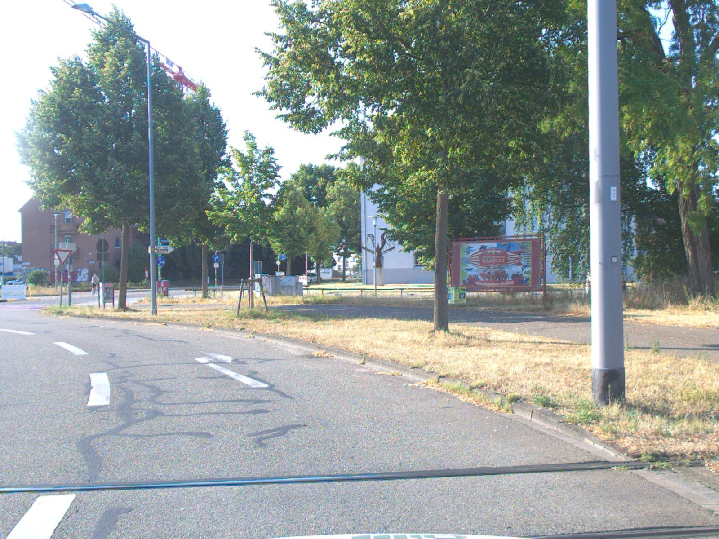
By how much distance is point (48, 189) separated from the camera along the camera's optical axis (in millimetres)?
28103

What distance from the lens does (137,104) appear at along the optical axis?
28.2 metres

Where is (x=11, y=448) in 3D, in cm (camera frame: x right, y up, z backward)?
(-315, -154, -662)

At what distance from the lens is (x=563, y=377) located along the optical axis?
9.74 meters

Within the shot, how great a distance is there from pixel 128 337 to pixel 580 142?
1775 cm

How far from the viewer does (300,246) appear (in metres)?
79.7

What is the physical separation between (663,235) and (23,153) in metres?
26.7

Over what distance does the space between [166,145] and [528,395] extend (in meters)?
26.1

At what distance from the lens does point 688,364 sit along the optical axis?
1110cm

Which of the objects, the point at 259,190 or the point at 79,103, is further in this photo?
the point at 79,103

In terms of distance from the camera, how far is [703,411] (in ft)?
25.2

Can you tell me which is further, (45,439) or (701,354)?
(701,354)

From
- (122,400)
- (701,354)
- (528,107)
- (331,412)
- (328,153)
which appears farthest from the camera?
(328,153)

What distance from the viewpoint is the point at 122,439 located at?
685 centimetres

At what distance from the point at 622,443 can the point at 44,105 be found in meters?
27.4

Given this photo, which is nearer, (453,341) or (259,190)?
(453,341)

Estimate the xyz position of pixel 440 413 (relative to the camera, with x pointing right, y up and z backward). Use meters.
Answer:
(0.90, -1.52, -8.05)

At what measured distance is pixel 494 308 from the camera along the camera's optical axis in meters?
24.4

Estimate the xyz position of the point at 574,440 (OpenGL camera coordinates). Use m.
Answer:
(2.00, -1.51, -6.73)

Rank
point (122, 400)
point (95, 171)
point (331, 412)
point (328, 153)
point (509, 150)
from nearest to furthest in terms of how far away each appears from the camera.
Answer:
point (331, 412)
point (122, 400)
point (509, 150)
point (328, 153)
point (95, 171)

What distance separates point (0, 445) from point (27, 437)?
284 mm

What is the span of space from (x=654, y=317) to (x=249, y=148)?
13.3 metres

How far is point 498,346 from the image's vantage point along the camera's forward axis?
46.5ft
